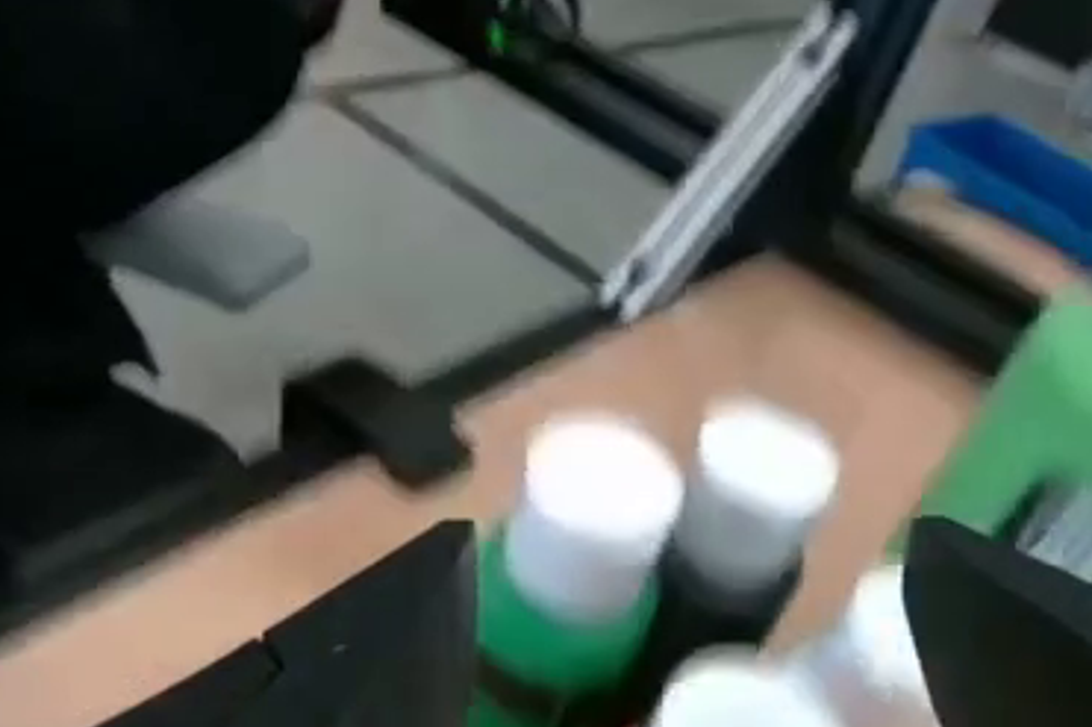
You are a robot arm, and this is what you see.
1. Measure the width of the white cap at <601, 495> from the image.
2.4 cm
2. What is the real-world size of the white cap at <601, 495> at its longest?
3.5 cm
